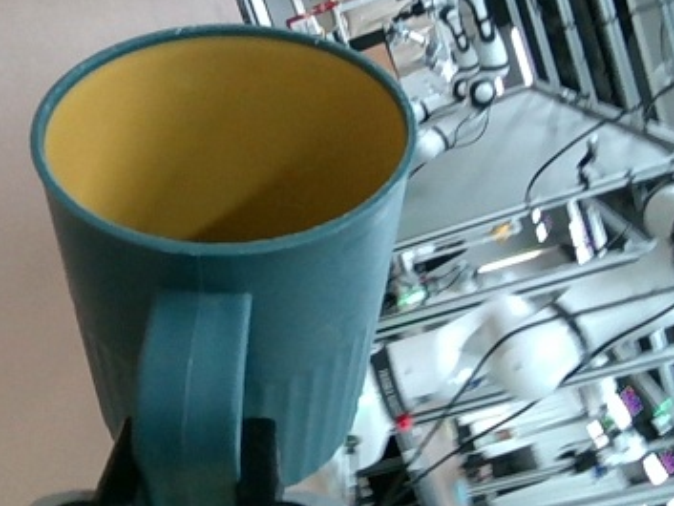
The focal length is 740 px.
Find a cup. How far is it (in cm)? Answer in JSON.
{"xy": [222, 163], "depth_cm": 19.6}
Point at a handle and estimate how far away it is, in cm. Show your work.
Position in the image: (191, 361)
Opposite edges: (135, 436), (240, 442)
Size in pixels = √((240 - 135)² + (442 - 436)²) = 105 px
Physical size ≈ 1.7 cm
Depth = focal length × physical size / size in pixels = 740 × 1.7 / 105 = 12.0 cm
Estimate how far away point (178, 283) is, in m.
0.130
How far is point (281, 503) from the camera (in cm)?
12.1
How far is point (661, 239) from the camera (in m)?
1.025
